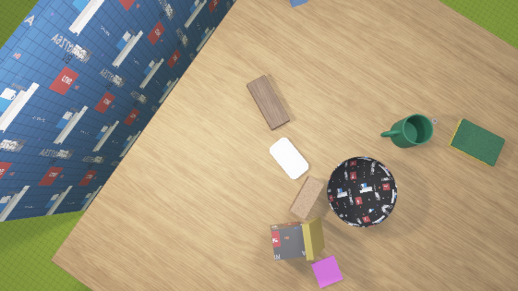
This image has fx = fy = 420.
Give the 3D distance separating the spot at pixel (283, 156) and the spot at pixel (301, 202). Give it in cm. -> 12.5 cm
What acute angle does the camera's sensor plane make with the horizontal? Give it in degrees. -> 6°
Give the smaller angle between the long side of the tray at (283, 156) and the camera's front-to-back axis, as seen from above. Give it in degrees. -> 35°
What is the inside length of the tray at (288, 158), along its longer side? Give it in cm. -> 9.0 cm
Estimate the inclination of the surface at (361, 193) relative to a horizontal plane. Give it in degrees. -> 0°
